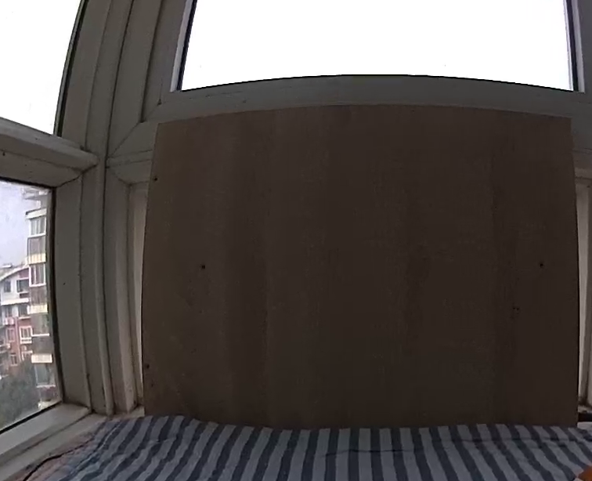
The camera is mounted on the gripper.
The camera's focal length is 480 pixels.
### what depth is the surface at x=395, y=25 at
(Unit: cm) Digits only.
65.3

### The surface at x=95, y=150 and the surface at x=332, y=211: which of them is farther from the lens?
surface at x=95, y=150

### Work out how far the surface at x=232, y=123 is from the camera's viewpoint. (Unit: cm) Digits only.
61.9

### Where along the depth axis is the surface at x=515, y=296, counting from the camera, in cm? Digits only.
51.4

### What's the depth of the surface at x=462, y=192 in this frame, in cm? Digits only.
54.8

